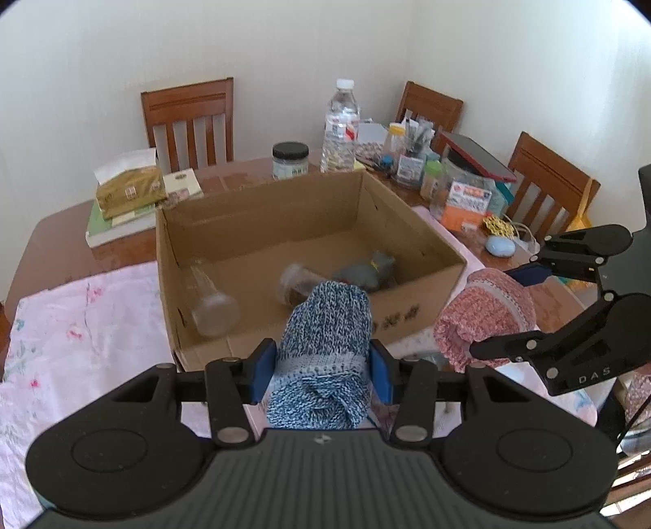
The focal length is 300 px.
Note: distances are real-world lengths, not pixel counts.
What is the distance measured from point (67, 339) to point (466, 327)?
0.442 meters

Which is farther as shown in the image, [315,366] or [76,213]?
[76,213]

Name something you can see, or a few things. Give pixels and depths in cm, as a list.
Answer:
- blue knitted roll (326, 346): 12.8 cm
- open cardboard box (415, 318): 31.6 cm
- red roll (484, 318): 18.8 cm

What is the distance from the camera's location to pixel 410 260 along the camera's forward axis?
372 millimetres

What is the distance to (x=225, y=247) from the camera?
40.7 cm

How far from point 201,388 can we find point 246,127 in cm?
134.6

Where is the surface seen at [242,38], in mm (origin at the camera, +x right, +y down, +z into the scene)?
(-322, -956, 930)

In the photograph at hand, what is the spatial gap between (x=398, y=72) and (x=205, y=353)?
64.48 inches

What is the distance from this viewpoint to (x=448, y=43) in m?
1.011

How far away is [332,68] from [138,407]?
4.900 feet

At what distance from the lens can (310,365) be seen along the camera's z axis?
12.3cm

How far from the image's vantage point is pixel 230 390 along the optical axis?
7.9 cm

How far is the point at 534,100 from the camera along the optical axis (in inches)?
31.10

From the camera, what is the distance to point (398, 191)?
0.616 metres

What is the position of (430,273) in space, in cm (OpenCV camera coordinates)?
(12.9, 0.0, 34.4)

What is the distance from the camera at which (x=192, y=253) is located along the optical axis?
38.8 centimetres

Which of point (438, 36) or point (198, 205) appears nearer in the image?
point (198, 205)
